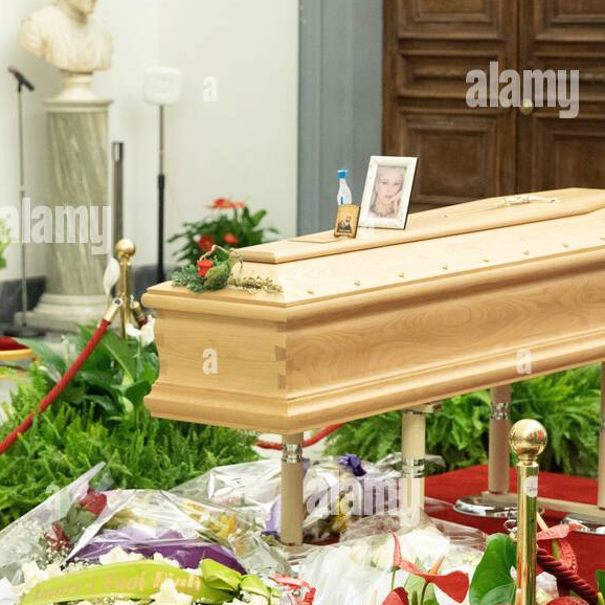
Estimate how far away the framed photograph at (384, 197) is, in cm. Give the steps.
Opposite edges: (393, 156), (380, 229)
Real size ≈ 20.4 cm
Apparent size = √((393 − 380)² + (229 − 156)²) = 74 px
Focal length ≈ 1900 px
Depth = focal length × real size ÷ apparent size = 1900 × 20.4 ÷ 74 = 523.8 cm
